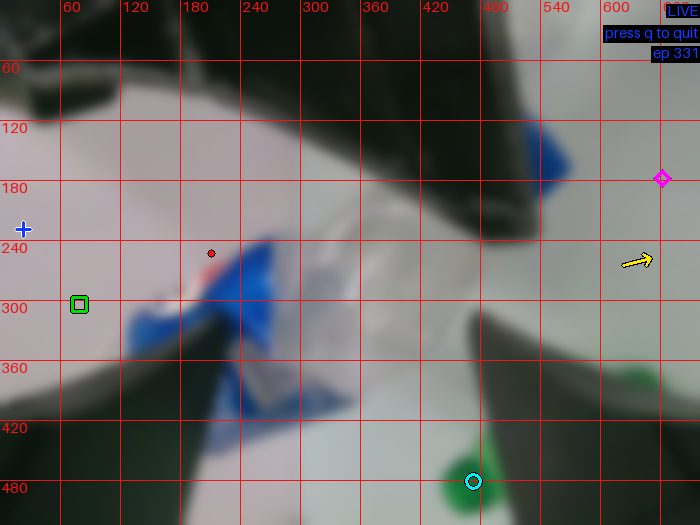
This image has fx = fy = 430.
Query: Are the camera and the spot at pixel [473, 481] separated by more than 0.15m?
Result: Yes.
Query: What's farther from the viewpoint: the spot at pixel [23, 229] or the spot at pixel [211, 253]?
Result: The spot at pixel [211, 253].
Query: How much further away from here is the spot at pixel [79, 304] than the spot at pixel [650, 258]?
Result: Roughly 0.295m.
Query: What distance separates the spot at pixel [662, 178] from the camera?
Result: Roughly 0.292m.
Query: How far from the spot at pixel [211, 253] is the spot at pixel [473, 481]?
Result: Roughly 0.551m.
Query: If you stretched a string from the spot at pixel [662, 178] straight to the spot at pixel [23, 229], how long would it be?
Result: Roughly 0.695m.
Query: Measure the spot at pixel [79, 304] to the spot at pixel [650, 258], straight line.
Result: Roughly 0.671m.
